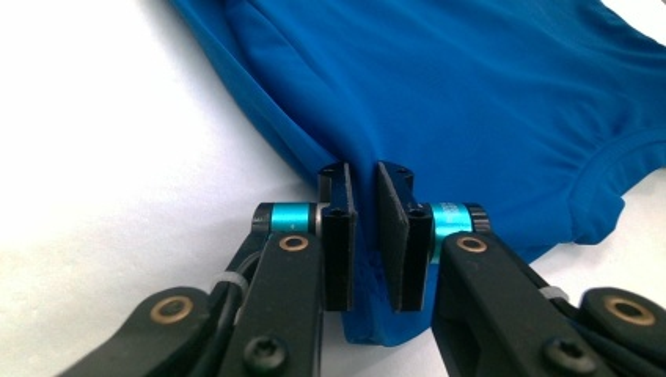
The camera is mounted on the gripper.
What distance separates the surface at (371, 113) from the camera (cm)? -> approx. 14.5cm
Depth of the surface at (586, 259) from the viewer (cm)? -> approx. 20.0cm
Which is farther from the spot the photo was taken from, the surface at (504, 41) or the surface at (321, 109)? -> the surface at (504, 41)
Which of these is closer to the viewer: the surface at (274, 220) or the surface at (252, 161)? -> the surface at (274, 220)
In three-dimensional space, how far apart are the surface at (504, 41) and the surface at (252, 161) (cm)? -> approx. 17.2cm
